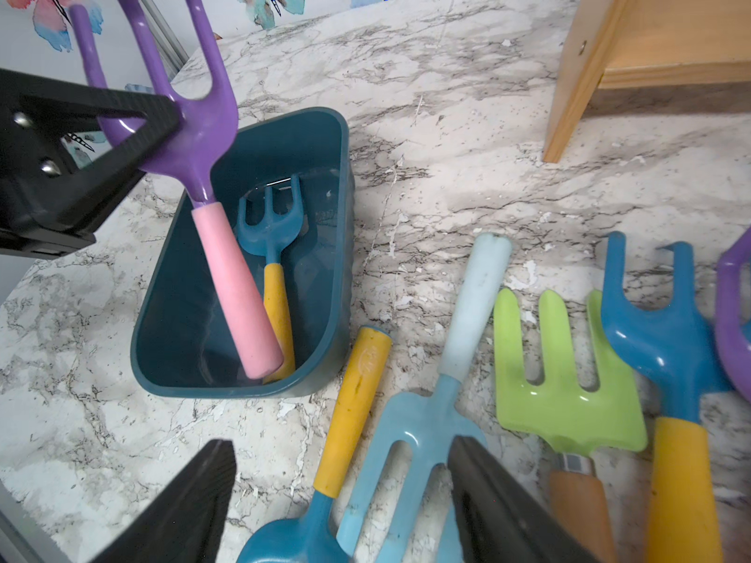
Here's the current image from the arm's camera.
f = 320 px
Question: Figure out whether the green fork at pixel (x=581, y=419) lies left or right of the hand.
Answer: Looks like right.

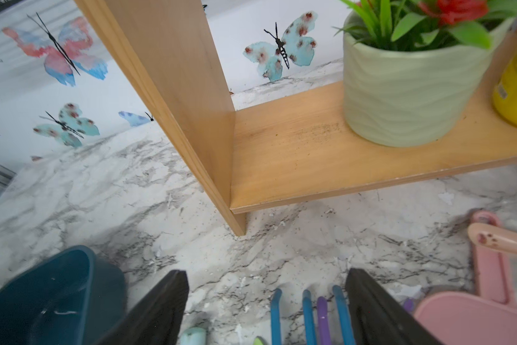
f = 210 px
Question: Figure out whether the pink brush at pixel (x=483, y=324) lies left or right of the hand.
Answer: Looks like right.

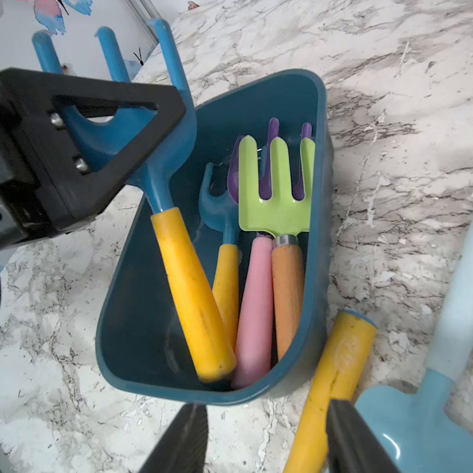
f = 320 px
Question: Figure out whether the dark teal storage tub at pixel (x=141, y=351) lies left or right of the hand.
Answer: Looks like left.

